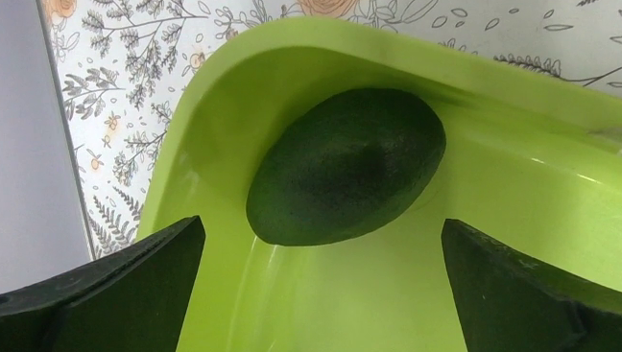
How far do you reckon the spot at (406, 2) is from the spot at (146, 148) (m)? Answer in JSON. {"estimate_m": 0.197}
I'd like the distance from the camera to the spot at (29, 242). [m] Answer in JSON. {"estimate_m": 0.373}
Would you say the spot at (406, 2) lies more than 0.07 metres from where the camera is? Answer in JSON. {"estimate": true}
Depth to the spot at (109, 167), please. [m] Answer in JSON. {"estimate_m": 0.312}
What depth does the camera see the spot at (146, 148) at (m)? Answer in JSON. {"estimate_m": 0.287}
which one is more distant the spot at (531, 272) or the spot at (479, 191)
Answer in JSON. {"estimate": "spot at (479, 191)"}
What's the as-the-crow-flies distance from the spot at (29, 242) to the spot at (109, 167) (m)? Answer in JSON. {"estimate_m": 0.134}
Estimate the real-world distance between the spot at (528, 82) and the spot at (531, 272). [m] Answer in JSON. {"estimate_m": 0.043}
